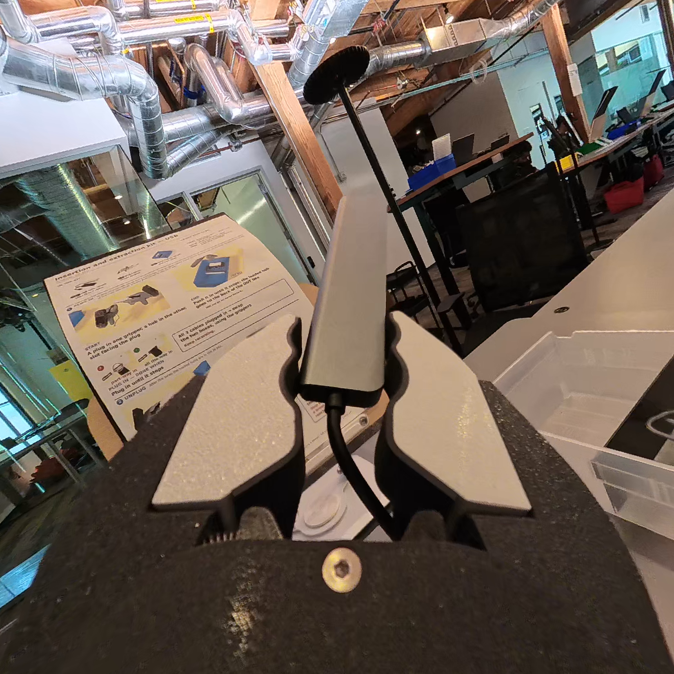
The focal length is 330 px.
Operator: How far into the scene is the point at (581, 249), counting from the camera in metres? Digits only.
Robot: 1.35
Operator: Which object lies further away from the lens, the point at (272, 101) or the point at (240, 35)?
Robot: point at (272, 101)
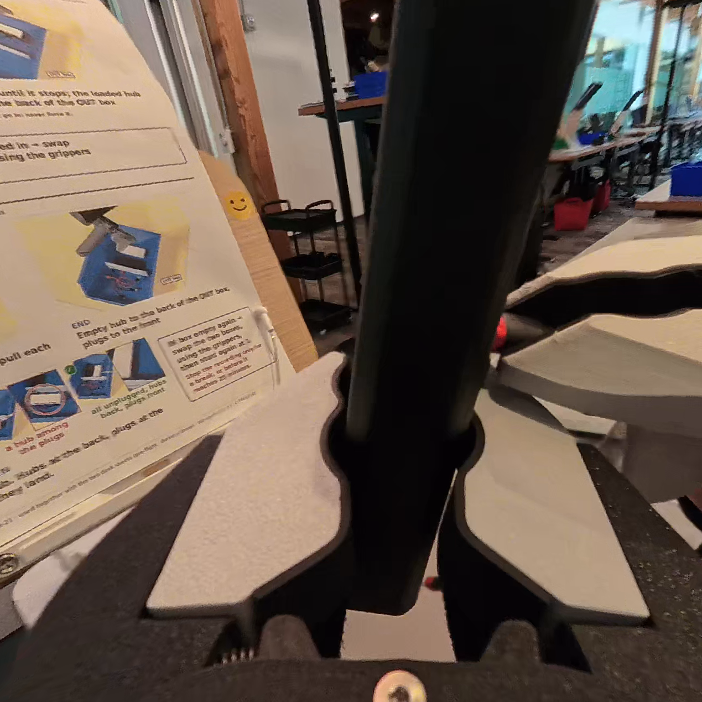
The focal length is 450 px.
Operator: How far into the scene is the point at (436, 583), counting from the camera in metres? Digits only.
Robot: 0.36
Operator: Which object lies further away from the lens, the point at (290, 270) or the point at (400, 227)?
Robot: point at (290, 270)
